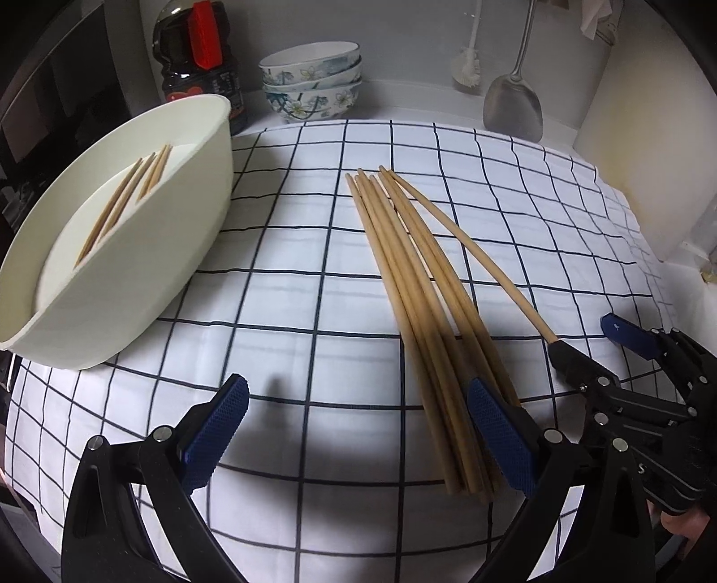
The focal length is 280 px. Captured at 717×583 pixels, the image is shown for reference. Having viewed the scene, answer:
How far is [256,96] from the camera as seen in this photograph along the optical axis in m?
0.293

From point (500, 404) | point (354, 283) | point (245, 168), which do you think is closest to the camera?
point (500, 404)

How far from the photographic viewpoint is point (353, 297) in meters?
0.159

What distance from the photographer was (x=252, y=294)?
15.8 cm

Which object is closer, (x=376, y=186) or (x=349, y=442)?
(x=349, y=442)

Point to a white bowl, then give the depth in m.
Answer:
(192, 224), 0.133 m

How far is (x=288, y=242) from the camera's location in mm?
180

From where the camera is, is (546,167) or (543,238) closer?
(543,238)

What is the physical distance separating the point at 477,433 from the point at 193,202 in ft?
0.636

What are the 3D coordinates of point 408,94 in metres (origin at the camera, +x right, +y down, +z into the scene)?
(0.072, -0.296, 0.310)

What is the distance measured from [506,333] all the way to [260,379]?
142mm

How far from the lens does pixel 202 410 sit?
77mm

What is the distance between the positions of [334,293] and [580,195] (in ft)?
1.029

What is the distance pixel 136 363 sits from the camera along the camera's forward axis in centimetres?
13.0

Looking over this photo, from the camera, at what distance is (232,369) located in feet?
0.439

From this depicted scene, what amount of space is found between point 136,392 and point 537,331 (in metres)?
0.256

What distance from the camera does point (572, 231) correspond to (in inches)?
7.93

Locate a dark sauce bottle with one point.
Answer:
(196, 67)

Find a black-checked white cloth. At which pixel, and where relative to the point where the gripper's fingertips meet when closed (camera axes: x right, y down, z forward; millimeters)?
(291, 314), offset (-38, -27, 22)

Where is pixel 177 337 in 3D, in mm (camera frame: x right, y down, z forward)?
(-111, 23, 141)
